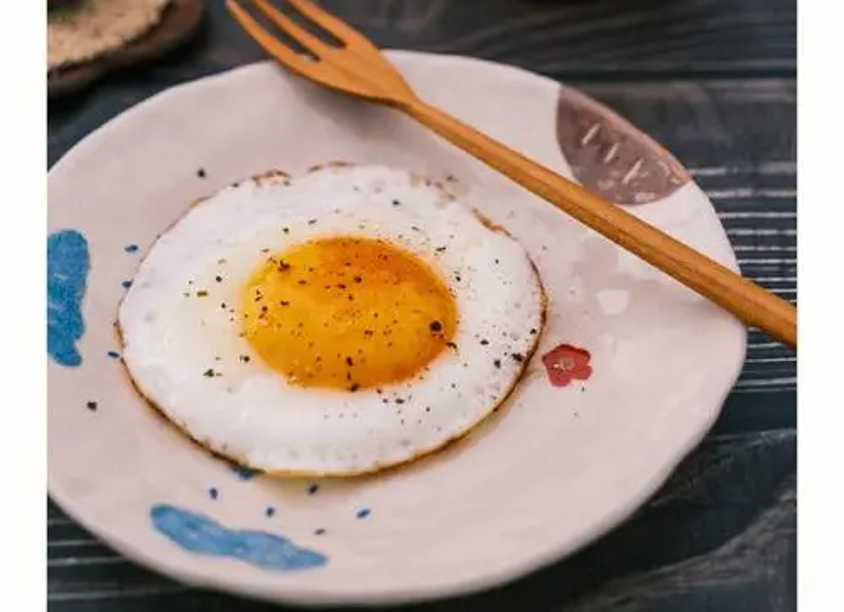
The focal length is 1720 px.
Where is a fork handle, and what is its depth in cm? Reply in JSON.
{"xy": [622, 228], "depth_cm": 38.7}
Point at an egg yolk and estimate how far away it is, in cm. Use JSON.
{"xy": [348, 314], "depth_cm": 37.3}
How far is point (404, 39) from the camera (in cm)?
50.8
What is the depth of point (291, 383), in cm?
36.8
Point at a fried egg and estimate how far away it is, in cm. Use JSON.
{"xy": [331, 321], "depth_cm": 37.2}
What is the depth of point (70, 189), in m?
0.40
